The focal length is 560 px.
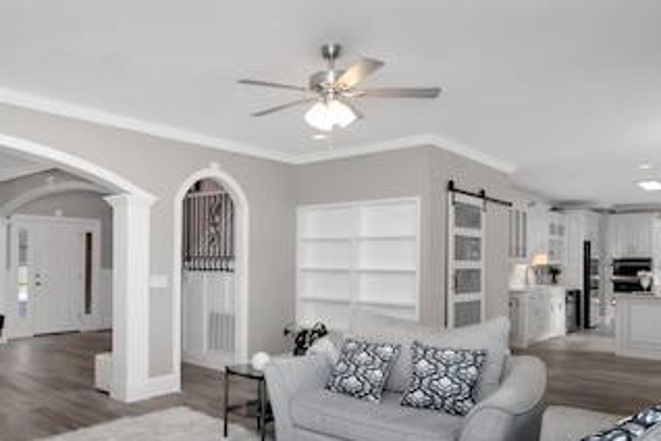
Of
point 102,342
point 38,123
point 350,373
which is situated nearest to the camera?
point 350,373

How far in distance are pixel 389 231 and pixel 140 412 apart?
3423mm

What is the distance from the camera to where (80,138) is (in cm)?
467

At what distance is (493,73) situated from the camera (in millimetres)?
4361

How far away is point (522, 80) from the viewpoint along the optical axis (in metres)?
4.54

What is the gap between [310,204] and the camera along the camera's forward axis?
702cm

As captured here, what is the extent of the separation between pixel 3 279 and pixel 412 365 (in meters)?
7.33

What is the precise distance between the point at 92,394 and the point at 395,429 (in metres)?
3.38

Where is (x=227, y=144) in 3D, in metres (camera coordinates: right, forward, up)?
(-1.17, 6.14, 0.83)

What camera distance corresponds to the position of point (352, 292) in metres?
6.66

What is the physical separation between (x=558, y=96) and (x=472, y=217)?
229 cm

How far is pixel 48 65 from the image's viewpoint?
143 inches

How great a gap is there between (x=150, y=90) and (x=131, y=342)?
2.32 m

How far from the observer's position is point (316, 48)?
3.62 metres

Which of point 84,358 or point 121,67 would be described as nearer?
point 121,67

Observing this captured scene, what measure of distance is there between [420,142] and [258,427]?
3.43 meters

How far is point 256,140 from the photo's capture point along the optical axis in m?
6.14

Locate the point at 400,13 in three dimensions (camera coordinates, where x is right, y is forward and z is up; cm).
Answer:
(34, 326, 111)

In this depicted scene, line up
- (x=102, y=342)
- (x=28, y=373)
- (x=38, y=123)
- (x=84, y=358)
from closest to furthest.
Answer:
(x=38, y=123) → (x=28, y=373) → (x=84, y=358) → (x=102, y=342)

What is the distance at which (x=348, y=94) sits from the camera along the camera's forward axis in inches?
136

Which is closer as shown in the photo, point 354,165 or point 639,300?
point 354,165

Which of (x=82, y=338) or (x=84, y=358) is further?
(x=82, y=338)

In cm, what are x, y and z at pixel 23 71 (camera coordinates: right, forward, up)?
(-220, 372, 107)
